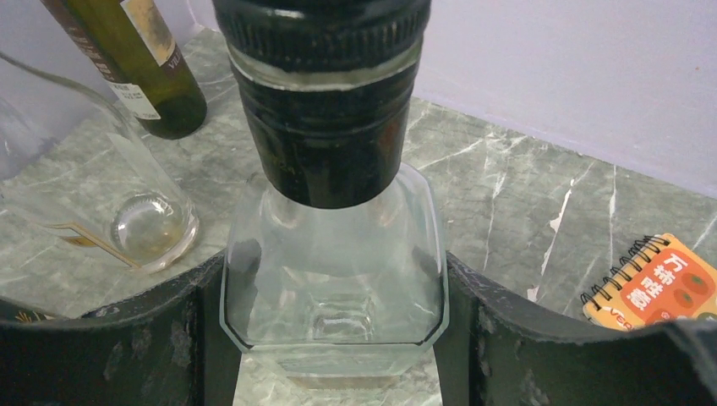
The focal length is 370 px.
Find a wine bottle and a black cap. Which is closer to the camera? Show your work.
Wine bottle: pixel (117, 31), depth ≈ 29.6 cm
Black cap: pixel (304, 35), depth ≈ 5.2 cm
Compare the depths: 5.2 < 29.6
Closer to the camera: black cap
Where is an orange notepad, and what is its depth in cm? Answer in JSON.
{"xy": [660, 285], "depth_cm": 27.6}
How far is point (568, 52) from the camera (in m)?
0.300
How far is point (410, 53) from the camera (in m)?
0.061
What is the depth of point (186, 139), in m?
0.402
